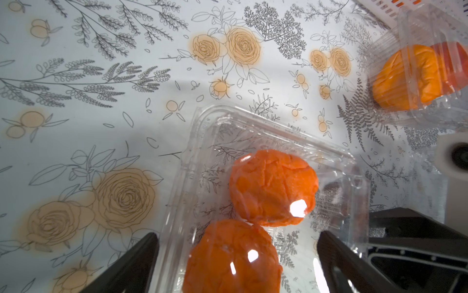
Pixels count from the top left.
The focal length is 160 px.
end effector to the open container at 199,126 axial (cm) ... 8.0
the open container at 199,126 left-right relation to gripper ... left
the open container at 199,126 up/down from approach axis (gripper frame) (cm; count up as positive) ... 3.5
